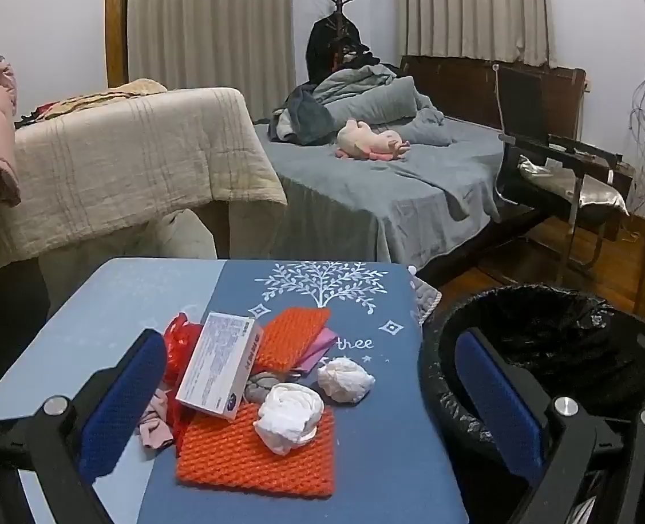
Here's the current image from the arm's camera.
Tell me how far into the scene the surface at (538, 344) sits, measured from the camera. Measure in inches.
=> Its depth is about 19.6 in.
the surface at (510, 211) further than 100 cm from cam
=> yes
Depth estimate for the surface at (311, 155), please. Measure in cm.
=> The camera is 151.6 cm from the surface at (311, 155).
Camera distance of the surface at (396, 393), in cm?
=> About 37.1 cm.
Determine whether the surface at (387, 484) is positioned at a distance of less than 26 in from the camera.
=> yes
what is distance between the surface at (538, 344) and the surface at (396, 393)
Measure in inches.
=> roughly 12.0 in
